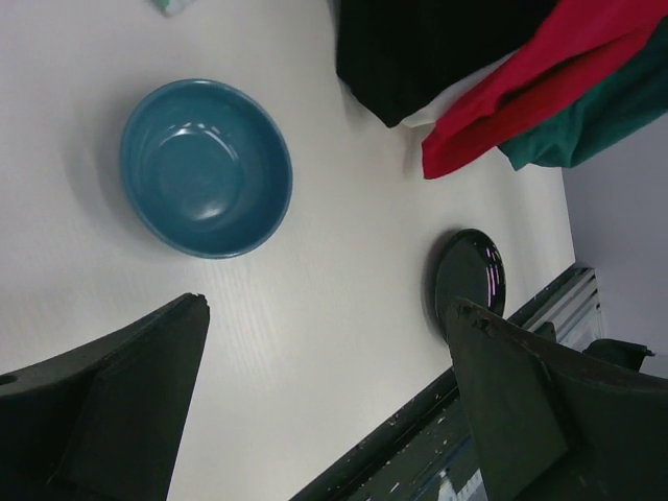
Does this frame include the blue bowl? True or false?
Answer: True
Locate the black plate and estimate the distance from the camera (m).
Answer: (470, 277), 0.504m
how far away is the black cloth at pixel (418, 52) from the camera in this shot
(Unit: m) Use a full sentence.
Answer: Measured from the camera, the black cloth at pixel (418, 52) is 0.375m away.
